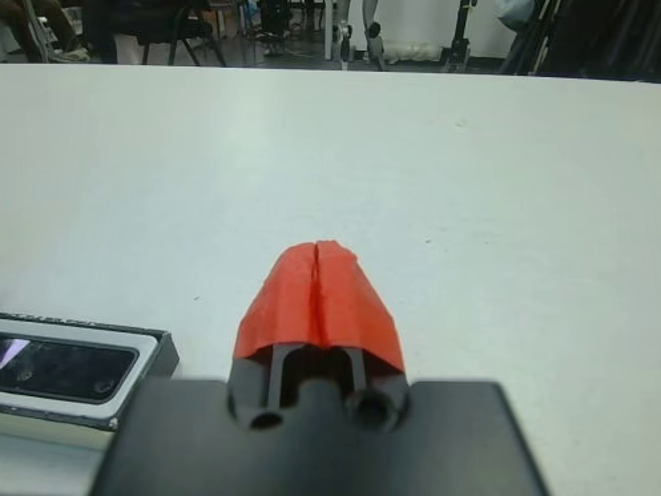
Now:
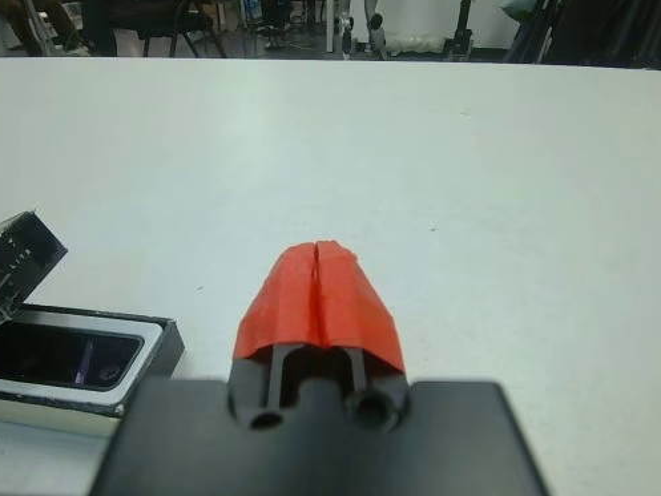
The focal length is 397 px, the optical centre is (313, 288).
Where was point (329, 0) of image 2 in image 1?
[328, 8]
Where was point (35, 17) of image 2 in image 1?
[35, 22]
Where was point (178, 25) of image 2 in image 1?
[178, 32]
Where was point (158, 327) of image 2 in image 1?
[153, 340]
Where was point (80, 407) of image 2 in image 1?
[75, 420]
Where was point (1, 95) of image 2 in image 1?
[0, 101]
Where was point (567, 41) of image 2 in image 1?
[562, 52]
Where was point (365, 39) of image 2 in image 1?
[363, 47]
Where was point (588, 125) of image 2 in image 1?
[582, 138]
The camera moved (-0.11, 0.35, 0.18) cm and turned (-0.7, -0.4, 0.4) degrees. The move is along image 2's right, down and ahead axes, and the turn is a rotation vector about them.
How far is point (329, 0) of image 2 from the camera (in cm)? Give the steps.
Match in image 1: (328, 8)
Lens distortion: small
Without the rotation = (328, 8) rotated by (0.7, 0.4, -0.4) degrees = (329, 0)
Parallax in x = 329 - 329 = 0 px, too small to triangulate
Estimated depth ≈ 314.6 cm
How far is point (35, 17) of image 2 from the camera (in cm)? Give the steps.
Match in image 1: (35, 22)
Lens distortion: small
Without the rotation = (35, 22) rotated by (0.7, 0.4, -0.4) degrees = (35, 18)
Parallax in y = 18 - 17 = 1 px, too small to triangulate
Estimated depth ≈ 277.2 cm
